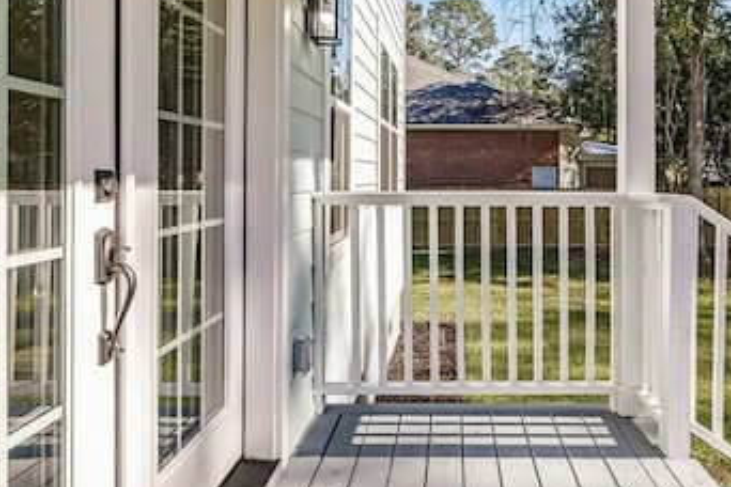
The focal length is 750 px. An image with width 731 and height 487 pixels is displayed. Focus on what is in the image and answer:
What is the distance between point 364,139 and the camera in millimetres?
5789

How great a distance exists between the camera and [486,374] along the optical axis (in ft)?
10.6

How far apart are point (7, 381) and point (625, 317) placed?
249cm

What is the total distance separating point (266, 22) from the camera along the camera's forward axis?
2.67m

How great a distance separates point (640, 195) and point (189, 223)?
1.86 m

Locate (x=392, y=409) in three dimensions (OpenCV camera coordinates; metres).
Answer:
(0.13, 0.74, 3.48)

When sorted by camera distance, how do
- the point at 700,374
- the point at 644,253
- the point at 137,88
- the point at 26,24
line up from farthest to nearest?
1. the point at 700,374
2. the point at 644,253
3. the point at 137,88
4. the point at 26,24

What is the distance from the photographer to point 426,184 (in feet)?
51.6

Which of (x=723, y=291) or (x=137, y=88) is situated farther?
(x=723, y=291)

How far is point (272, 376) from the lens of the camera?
2785mm

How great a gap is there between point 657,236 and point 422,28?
911 inches

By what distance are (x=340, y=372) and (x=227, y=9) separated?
2.66 m

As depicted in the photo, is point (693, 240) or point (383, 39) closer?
point (693, 240)

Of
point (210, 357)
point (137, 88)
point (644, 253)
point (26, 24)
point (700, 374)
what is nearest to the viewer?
point (26, 24)

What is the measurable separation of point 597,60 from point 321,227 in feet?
32.9

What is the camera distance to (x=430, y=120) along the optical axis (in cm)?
1529

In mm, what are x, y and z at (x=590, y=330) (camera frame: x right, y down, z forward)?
(990, 379, 3218)

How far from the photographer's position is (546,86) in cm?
1355

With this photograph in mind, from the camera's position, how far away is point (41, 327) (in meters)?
1.55

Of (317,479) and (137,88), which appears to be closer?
(137,88)

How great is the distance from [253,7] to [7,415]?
1678mm

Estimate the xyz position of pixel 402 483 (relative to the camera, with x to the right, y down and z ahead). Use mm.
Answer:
(140, 822, 2670)

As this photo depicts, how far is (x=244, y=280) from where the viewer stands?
273 cm
